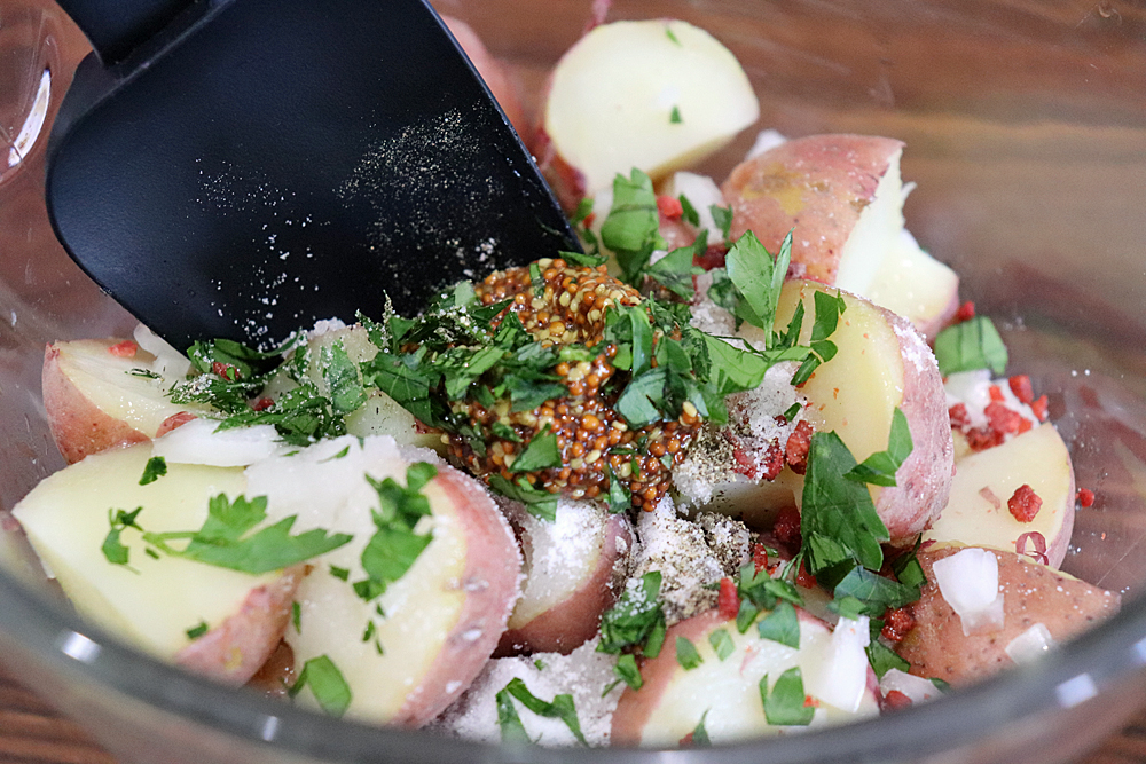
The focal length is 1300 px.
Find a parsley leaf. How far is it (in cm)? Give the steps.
Pixel: (887, 458)
Endpoints: (865, 482), (907, 418)
Size in the image = sqrt((907 - 865)^2 + (482 - 418)^2) = 77 px
Real size: about 1.2 cm
Distance from the camera = focal length * real size / size in the image = 1300 * 1.2 / 77 = 20.3 cm
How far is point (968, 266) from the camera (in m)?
0.289
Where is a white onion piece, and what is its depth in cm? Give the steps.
Pixel: (218, 444)
Endpoints: (152, 444), (284, 444)
Size in the image = 284 - 152 = 132 px
Real size: about 2.1 cm
Distance from the camera = focal length * real size / size in the image = 1300 * 2.1 / 132 = 20.7 cm
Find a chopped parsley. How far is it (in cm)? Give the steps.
Pixel: (971, 347)
Endpoints: (935, 348), (1005, 346)
Size in the image = sqrt((1005 - 935)^2 + (348 - 346)^2) = 70 px
Real size: about 1.5 cm
Distance from the camera = focal length * real size / size in the image = 1300 * 1.5 / 70 = 27.9 cm
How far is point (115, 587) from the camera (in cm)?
18.8
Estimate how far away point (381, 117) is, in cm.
24.3
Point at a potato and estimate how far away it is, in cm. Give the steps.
Pixel: (410, 606)
Endpoints: (328, 441), (454, 698)
Size in the image = sqrt((454 - 328)^2 + (698 - 441)^2) = 286 px
Real size: about 4.2 cm
Distance from the camera = focal length * real size / size in the image = 1300 * 4.2 / 286 = 19.1 cm
